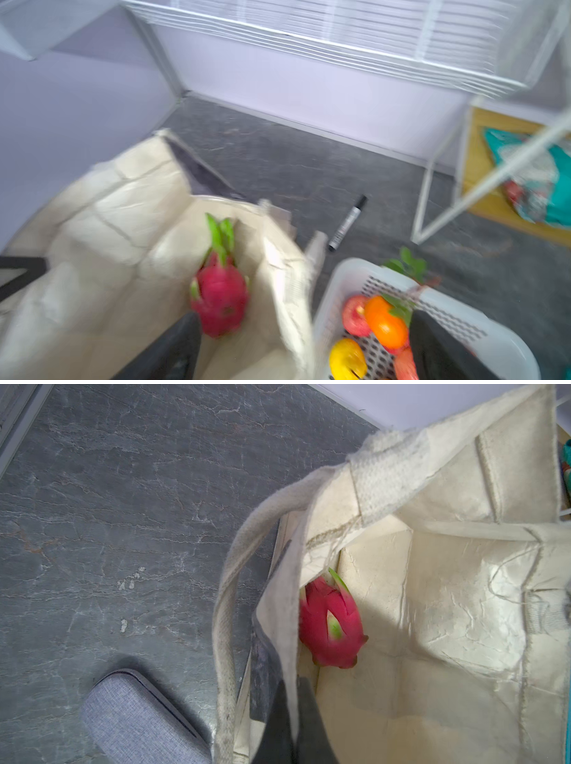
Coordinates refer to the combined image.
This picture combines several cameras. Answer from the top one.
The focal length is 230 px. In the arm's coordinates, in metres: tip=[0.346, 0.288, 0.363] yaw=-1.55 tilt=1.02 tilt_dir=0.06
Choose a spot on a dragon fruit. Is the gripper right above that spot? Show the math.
Dragon fruit: at (222, 296)
Spot straight below the gripper: (310, 336)
Gap right in the image ≈ -0.140 m
Gap up in the image ≈ 0.054 m
Image right, in the arm's axes = (cos(yaw), sin(yaw)) = (cos(-1.55), sin(-1.55)) = (0.021, -1.000)
Image up, in the arm's axes = (-sin(yaw), cos(yaw)) = (1.000, 0.021)
Move = gap right × image right + gap up × image up = -0.140 × (0.021, -1.000) + 0.054 × (1.000, 0.021) = (0.051, 0.141) m
New position = tip + move = (0.346, 0.288) + (0.051, 0.141) = (0.397, 0.429) m
Distance to move = √(0.051² + 0.141²) = 0.150 m
Lined up (within 0.02 m)? 0.150 ≥ 0.02, so no
